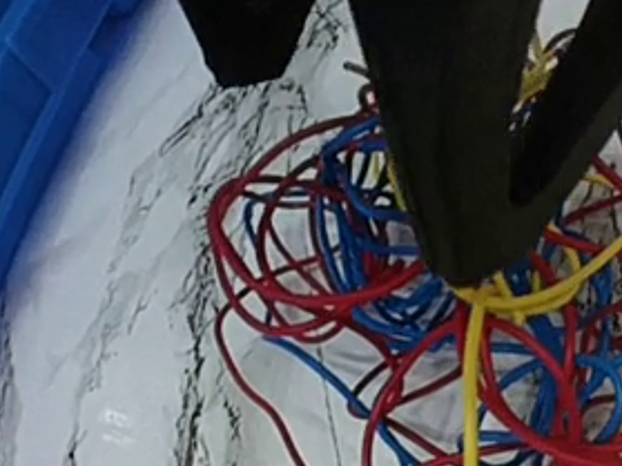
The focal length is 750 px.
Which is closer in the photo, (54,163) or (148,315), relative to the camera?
(148,315)

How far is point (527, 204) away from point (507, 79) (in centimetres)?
3.2

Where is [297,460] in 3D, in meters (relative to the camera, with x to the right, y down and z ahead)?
(-0.005, 0.058, 0.188)

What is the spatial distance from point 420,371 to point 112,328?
0.111 meters

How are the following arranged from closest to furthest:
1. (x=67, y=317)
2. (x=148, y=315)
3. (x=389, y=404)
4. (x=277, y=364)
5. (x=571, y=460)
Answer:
(x=571, y=460) < (x=389, y=404) < (x=277, y=364) < (x=148, y=315) < (x=67, y=317)

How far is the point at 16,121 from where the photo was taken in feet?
0.861

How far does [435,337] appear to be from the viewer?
0.164 meters

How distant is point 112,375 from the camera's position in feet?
0.766

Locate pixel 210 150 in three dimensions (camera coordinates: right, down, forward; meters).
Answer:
(-0.034, -0.027, 0.253)

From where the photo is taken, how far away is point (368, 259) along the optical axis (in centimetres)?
17.1

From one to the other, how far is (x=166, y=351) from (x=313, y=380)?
5.4 cm

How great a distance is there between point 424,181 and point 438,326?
9.2 centimetres

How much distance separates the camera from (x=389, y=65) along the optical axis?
0.225 ft

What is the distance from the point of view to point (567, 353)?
0.473 ft

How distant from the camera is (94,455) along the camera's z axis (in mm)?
224

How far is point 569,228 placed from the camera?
17.3 cm

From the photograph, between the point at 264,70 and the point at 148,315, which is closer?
the point at 264,70

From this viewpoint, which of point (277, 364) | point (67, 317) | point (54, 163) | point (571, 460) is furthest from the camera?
point (54, 163)

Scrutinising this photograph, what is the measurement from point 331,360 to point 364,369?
1.1cm

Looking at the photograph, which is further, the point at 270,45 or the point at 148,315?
the point at 148,315

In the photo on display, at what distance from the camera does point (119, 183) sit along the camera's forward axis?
0.271 metres

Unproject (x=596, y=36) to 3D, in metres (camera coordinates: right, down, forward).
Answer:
(0.035, -0.025, 0.088)

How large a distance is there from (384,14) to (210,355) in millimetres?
166
